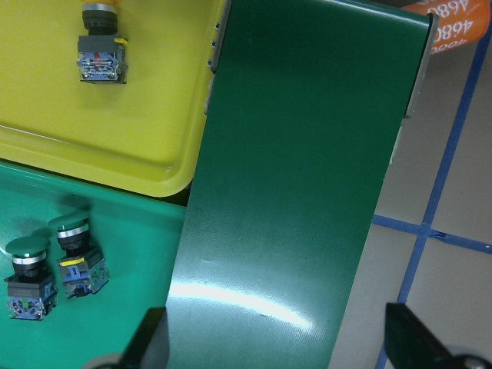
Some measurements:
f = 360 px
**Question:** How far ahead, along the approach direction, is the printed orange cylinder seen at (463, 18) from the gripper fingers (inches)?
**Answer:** 6

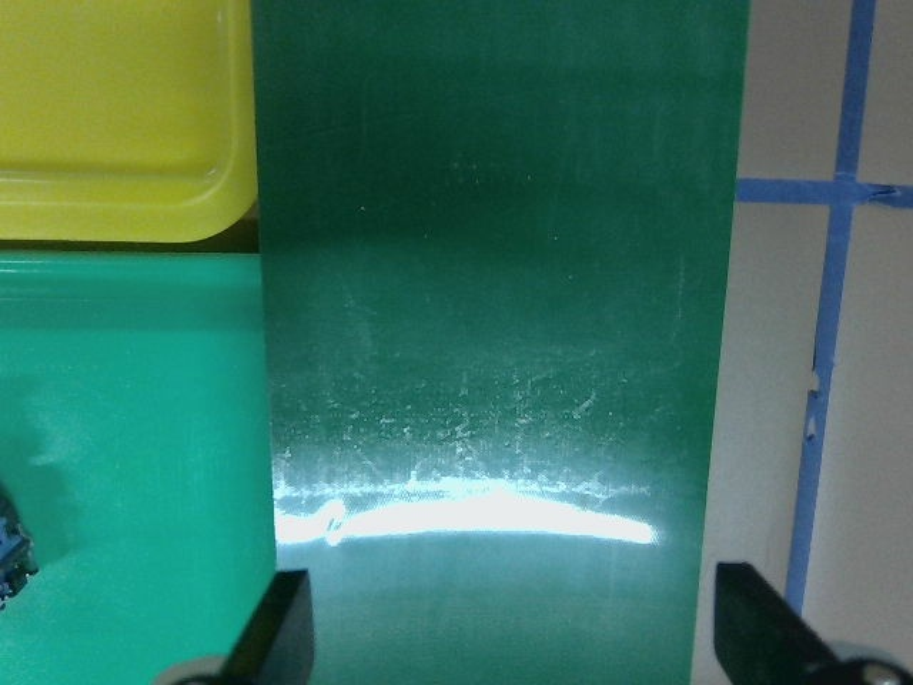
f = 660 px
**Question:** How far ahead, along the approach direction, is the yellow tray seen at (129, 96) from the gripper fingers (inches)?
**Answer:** 5

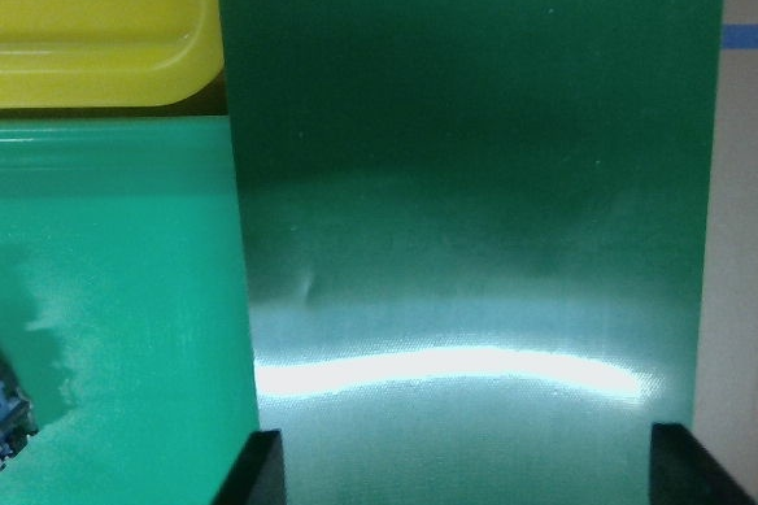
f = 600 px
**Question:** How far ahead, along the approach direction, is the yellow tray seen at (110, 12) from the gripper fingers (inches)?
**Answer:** 4

